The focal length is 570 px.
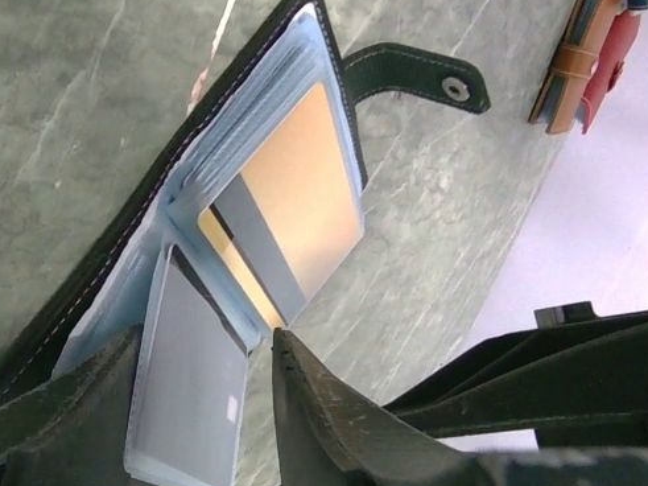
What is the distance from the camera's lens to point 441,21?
264 mm

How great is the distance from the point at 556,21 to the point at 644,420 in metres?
0.353

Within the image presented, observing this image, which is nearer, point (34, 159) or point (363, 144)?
point (34, 159)

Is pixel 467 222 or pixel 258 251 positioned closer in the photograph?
pixel 258 251

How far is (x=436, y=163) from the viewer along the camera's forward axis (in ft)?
1.106

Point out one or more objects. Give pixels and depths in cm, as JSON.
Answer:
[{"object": "open card holder", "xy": [195, 182], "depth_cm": 14.7}, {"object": "pale credit card", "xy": [186, 415], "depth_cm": 16.2}]

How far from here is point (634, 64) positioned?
2.358 ft

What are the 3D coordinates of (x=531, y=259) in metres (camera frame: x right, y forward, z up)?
(0.245, 0.733, -0.021)

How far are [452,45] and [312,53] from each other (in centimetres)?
13.4

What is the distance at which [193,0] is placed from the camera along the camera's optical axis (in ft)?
0.445

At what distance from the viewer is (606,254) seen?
0.705 meters

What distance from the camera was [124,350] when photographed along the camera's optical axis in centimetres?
12.1

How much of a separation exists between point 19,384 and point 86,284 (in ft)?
0.097

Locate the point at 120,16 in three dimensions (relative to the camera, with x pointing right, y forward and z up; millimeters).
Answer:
(-44, 120, 49)

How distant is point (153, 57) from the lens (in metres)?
0.132

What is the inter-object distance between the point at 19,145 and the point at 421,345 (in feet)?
1.439

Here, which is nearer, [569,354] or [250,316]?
[569,354]

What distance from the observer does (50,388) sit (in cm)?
9.2
